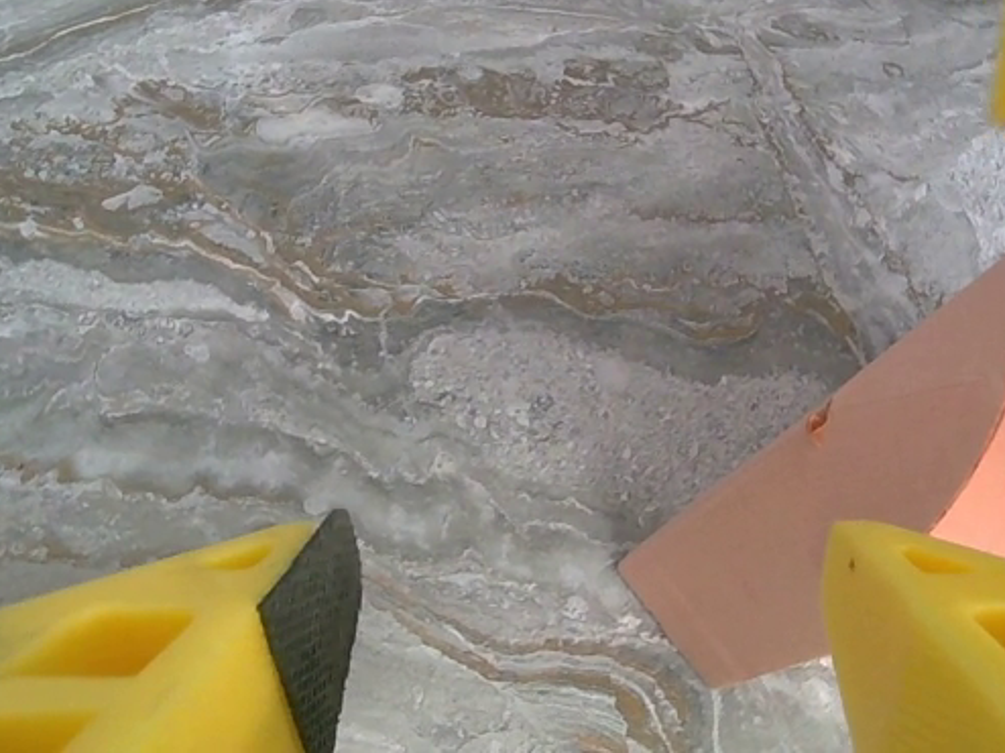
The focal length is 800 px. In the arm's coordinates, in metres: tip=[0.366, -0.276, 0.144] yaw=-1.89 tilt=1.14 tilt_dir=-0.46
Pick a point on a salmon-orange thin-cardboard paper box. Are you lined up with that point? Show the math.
Salmon-orange thin-cardboard paper box: pixel (959, 438)
Where the gripper would land if it went straight down: (430, 731)
Gap right in the image ≈ 0.058 m
Gap up in the image ≈ 0.025 m
Image right, in the arm's axes = (cos(yaw), sin(yaw)) = (cos(-1.89), sin(-1.89)) = (-0.314, -0.949)
Image up, in the arm's axes = (-sin(yaw), cos(yaw)) = (0.949, -0.314)
Move = gap right · image right + gap up · image up = 0.058 · (-0.314, -0.949) + 0.025 · (0.949, -0.314) = (0.006, -0.063) m
Goal = tip + move = (0.366, -0.276) + (0.006, -0.063) = (0.372, -0.339) m
Distance to move = √(0.006² + (-0.063)²) = 0.063 m
Lined up (within 0.02 m)? 0.063 ≥ 0.02, so no
